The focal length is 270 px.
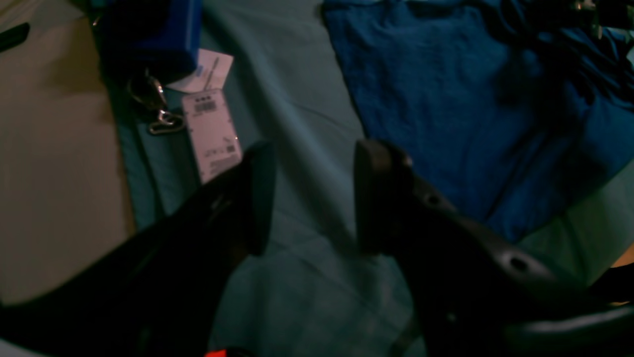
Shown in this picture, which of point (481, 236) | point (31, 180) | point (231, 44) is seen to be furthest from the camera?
point (231, 44)

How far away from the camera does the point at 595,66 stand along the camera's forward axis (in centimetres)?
42.9

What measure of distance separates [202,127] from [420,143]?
0.867 ft

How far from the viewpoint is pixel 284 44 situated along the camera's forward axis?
14.96 inches

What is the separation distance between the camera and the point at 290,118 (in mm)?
334

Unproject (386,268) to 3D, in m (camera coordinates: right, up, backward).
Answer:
(0.067, -0.091, -0.283)

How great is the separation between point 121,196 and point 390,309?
301mm

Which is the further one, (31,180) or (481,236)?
(31,180)

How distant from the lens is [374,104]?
36.0 centimetres

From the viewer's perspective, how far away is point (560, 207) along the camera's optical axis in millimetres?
333

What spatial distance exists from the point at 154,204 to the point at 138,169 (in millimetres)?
46

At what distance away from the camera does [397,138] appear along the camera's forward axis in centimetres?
34.4

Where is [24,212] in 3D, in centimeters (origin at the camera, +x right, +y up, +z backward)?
(-30.2, -3.2, -26.7)

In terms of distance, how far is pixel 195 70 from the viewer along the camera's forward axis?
1.124 feet

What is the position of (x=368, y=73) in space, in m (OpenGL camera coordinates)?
(0.064, 0.151, -0.377)

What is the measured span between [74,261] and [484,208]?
17.28 inches

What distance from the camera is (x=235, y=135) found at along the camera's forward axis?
0.982 ft

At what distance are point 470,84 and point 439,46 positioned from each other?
7.7 centimetres

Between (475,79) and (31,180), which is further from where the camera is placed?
(475,79)

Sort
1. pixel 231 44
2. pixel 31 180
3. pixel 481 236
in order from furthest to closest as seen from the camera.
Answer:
pixel 231 44 → pixel 31 180 → pixel 481 236

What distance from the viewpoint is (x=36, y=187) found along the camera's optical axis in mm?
276

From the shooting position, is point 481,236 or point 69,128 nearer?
point 481,236

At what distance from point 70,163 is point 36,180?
3.5 cm
